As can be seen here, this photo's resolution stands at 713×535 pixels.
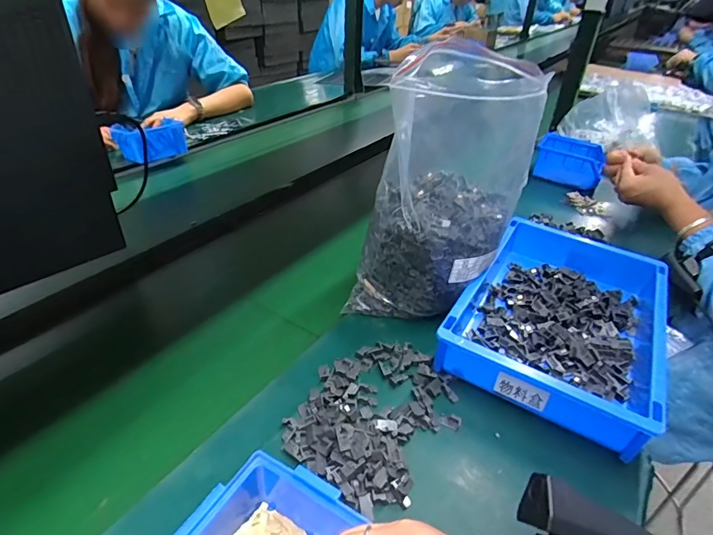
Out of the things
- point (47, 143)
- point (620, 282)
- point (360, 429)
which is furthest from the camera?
point (620, 282)

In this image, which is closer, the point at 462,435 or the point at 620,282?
the point at 462,435

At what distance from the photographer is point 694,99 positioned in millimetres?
1601

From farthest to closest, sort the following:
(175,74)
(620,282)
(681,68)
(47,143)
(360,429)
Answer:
(681,68) > (175,74) > (620,282) > (47,143) > (360,429)

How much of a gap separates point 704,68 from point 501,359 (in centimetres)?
220.6

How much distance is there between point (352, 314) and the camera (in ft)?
1.868

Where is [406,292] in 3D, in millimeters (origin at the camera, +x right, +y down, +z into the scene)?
(61, 30, 526)

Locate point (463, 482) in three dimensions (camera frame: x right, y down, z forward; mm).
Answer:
(97, 194, 395)

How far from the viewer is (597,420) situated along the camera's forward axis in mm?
397

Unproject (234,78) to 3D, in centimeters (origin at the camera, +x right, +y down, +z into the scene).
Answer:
(-37.8, -58.5, 134.9)

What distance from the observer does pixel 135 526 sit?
34.9 cm

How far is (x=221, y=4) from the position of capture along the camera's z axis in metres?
0.983

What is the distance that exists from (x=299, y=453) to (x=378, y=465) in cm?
7.2

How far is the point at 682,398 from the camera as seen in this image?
2.336 feet

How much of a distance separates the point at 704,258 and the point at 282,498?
63.0 cm

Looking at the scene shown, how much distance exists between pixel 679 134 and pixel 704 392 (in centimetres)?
107.1

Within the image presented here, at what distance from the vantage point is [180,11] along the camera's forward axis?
4.197 ft

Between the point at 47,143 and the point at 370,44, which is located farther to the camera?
the point at 370,44

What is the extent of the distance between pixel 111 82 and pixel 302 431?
1.227 meters

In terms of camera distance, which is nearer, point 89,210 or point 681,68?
point 89,210

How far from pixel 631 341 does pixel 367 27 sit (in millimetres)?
2052

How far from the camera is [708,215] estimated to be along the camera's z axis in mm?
640

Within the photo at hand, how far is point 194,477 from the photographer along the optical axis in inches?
15.07
